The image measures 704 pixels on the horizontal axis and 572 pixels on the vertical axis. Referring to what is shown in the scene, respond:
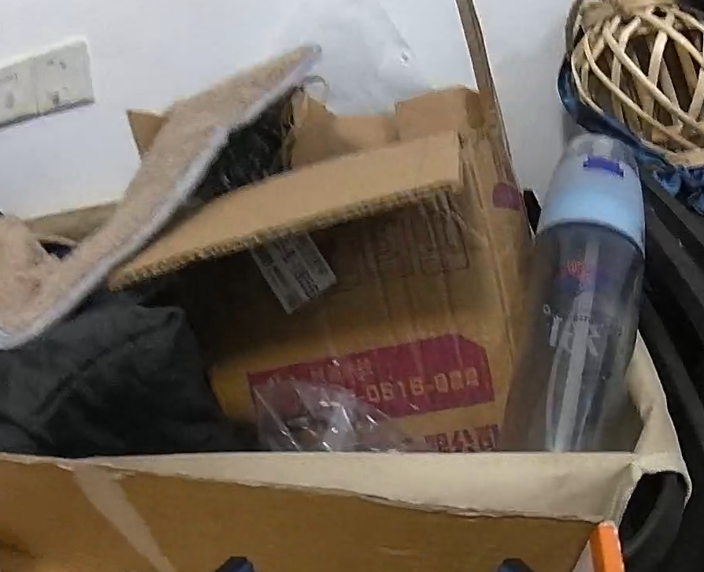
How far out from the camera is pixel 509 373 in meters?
0.327

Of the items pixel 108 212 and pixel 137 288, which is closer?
pixel 137 288

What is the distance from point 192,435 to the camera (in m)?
0.255

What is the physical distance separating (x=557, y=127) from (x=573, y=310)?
418mm

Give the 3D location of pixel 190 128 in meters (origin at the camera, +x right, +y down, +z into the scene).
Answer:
(-0.113, -0.116, 0.399)

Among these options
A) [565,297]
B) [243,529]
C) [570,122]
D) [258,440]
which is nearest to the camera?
[243,529]

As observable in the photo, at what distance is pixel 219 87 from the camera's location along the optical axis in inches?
17.86

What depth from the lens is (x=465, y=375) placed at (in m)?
0.331

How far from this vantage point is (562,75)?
0.586 meters

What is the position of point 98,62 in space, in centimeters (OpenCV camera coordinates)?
(-31.3, -29.8, 65.7)

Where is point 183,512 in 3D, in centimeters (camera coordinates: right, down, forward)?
(-6.0, 7.7, 18.8)

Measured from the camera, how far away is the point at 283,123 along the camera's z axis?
452 millimetres

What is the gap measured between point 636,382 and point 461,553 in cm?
16.8

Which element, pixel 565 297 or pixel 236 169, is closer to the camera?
pixel 565 297

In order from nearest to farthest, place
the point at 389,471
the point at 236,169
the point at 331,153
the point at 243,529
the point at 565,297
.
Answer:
1. the point at 243,529
2. the point at 389,471
3. the point at 565,297
4. the point at 236,169
5. the point at 331,153

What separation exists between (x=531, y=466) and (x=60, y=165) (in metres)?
0.714

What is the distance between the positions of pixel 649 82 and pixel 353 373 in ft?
1.262

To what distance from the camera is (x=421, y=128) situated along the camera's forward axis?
0.548 m

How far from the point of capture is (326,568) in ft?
0.609

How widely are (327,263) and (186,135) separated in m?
0.143

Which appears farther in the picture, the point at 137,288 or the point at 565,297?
the point at 565,297

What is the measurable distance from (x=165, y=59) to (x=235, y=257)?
1.385ft

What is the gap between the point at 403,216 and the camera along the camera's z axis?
0.334 m
